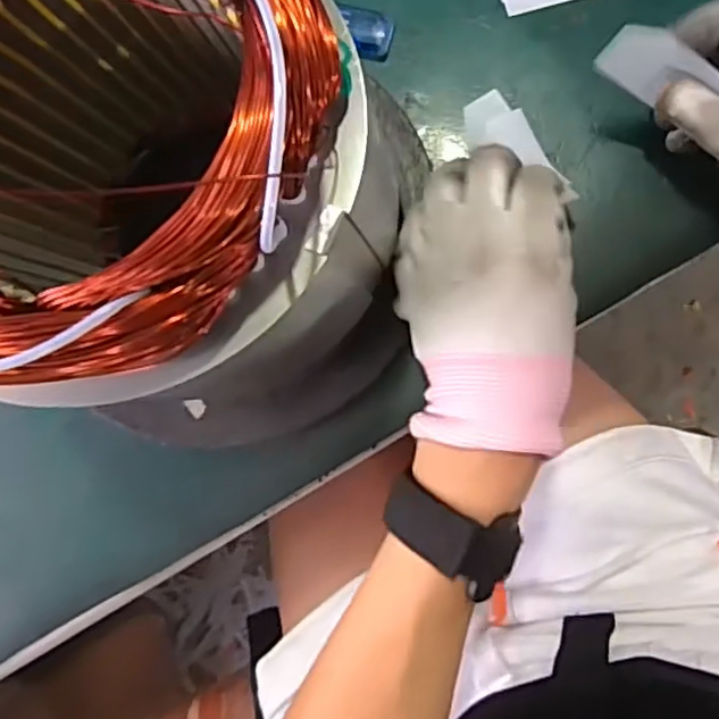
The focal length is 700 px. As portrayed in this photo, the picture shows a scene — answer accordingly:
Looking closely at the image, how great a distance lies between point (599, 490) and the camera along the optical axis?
48.5cm

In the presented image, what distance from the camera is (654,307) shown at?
103.6 cm

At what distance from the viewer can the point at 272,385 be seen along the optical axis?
1.112 feet

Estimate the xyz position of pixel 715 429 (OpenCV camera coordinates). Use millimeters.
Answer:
(519, 102, 989)

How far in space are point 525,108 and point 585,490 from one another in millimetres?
274

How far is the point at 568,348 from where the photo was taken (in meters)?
0.294

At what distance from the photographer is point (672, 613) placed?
0.444 metres

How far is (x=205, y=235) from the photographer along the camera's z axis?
18.7 centimetres

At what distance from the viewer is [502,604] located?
486mm

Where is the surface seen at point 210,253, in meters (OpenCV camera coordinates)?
(-0.037, -0.029, 0.191)

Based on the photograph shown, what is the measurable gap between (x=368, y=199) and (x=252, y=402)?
0.375 feet

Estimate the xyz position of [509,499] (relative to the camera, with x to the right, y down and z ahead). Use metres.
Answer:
(0.062, 0.054, 0.290)

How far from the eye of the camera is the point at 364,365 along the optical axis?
0.330 m

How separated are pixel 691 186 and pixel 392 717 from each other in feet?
0.868

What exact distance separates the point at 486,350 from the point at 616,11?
20.4 cm

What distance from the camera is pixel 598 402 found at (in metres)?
0.540
